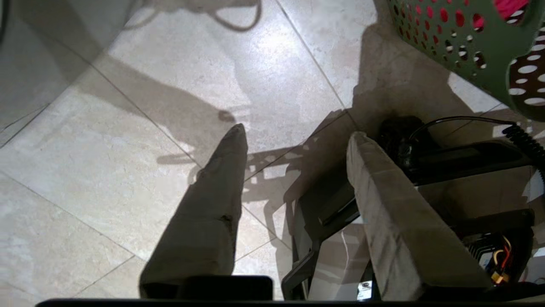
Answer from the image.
### dist the surface at column 55, row 125 to the basket at column 468, row 42?
(A) 693 millimeters
(B) 361 millimeters
(C) 1333 millimeters
(D) 2562 millimeters
(A) 693 millimeters

### depth of the surface at column 523, row 268 relative to the basket at column 468, row 42, how much more
(A) 306 millimeters
(B) 187 millimeters
(B) 187 millimeters

### If I drew a straight line from the surface at column 473, row 24 to the surface at column 227, row 83, how long would it be?
(A) 392 millimeters
(B) 144 millimeters
(C) 238 millimeters
(D) 87 millimeters
(A) 392 millimeters

### Camera-to-surface at column 473, row 24 range?
(A) 522 millimeters
(B) 280 millimeters
(C) 150 millimeters
(D) 973 millimeters
(B) 280 millimeters

### Which one is more in the foreground, the surface at column 252, row 38 or the surface at column 70, row 165?
(A) the surface at column 252, row 38
(B) the surface at column 70, row 165
(A) the surface at column 252, row 38

### Is the surface at column 314, row 168 in front of the surface at column 227, row 83, as seen from the camera?
(A) Yes
(B) No
(B) No

### Checking: how far is the surface at column 55, row 125 from my camera right now?
(A) 142 millimeters
(B) 1070 millimeters
(C) 279 millimeters
(D) 546 millimeters
(D) 546 millimeters

